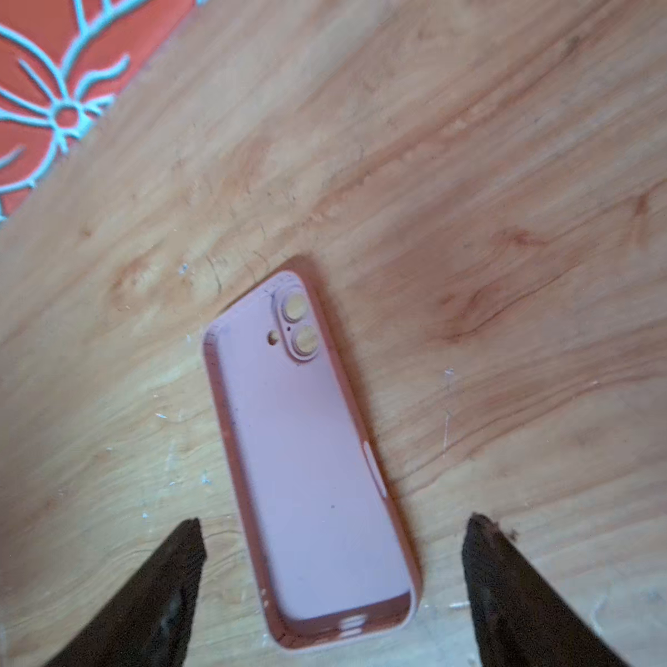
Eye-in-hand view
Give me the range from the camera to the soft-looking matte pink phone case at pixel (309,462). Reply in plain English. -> 17.2 cm from the camera.
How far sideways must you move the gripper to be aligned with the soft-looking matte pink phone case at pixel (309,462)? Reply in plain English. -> That's 1.0 cm left.
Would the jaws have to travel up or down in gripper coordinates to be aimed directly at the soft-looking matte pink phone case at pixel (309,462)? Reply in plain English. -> It's down.
